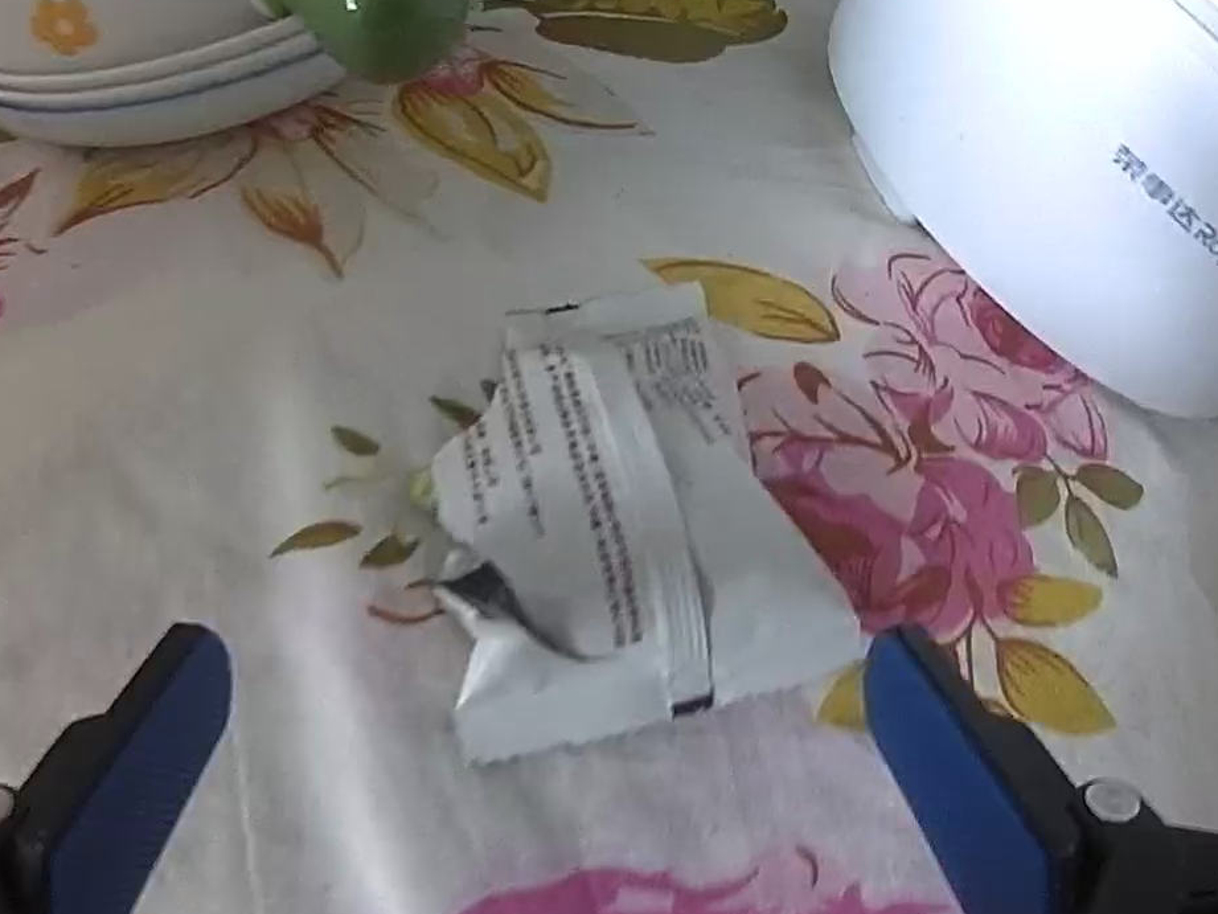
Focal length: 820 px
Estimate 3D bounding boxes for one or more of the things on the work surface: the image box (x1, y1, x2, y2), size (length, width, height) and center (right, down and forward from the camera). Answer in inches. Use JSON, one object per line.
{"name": "white snack packet", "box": [431, 286, 864, 761], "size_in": [3.9, 2.8, 1.0], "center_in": [0.0, 0.1, 6.4]}

